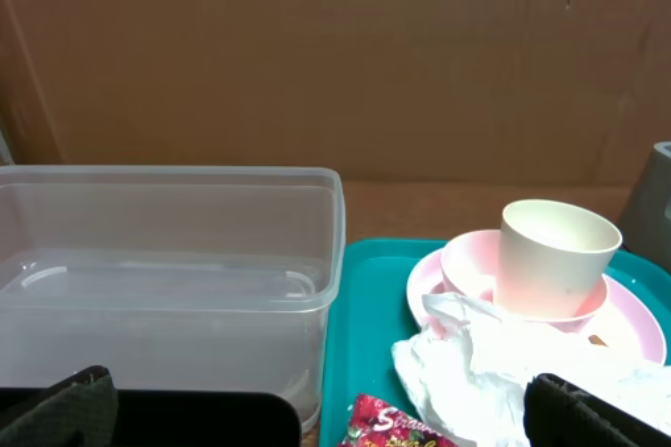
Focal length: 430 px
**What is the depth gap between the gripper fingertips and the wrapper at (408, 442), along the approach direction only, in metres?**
0.092 m

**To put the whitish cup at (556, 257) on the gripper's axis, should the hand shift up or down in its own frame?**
Down

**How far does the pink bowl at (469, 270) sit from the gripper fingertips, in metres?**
0.323 m

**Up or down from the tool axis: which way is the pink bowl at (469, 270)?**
Down

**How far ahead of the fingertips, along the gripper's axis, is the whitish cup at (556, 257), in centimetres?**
17.4 cm

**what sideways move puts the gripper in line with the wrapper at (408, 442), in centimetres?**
Right 4.7 cm

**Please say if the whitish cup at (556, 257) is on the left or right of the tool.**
Right

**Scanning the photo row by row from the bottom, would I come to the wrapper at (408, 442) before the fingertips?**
Yes

